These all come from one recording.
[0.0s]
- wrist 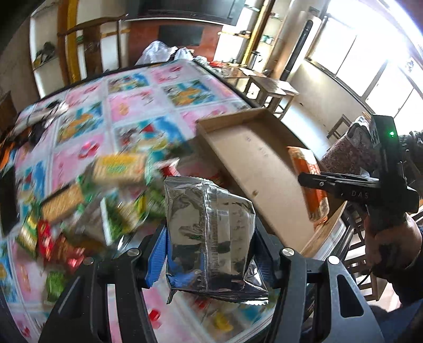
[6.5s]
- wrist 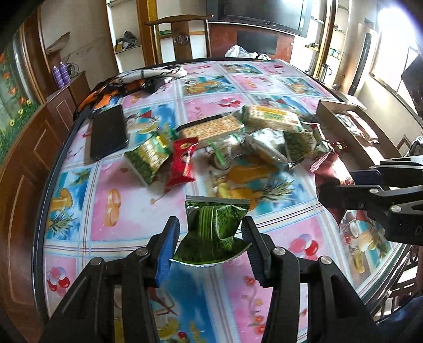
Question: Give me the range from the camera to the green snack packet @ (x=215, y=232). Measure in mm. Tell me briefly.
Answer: About 93 millimetres from the camera.

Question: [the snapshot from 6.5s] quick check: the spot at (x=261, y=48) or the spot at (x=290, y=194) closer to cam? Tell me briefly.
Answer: That's the spot at (x=290, y=194).

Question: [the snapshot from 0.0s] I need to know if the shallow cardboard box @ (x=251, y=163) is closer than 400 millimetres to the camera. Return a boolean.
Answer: True

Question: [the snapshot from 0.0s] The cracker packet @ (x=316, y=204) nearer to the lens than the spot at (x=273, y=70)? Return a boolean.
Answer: True

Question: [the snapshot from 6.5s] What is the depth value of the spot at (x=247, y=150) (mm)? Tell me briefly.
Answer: Close to 210 millimetres.

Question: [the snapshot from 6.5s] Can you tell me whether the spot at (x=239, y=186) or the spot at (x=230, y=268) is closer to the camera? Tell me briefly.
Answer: The spot at (x=230, y=268) is nearer the lens.

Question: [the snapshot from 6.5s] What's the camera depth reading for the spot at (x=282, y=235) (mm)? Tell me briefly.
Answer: It's about 157 millimetres away.

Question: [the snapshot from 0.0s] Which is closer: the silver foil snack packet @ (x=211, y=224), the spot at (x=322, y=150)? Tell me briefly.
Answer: I'd say the silver foil snack packet @ (x=211, y=224).

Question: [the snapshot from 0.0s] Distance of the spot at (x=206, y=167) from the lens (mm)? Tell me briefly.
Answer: Somewhere near 281 millimetres.

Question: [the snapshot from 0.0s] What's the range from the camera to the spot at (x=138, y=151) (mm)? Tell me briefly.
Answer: Approximately 266 millimetres.

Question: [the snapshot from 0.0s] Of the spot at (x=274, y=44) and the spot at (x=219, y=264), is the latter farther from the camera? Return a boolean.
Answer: False

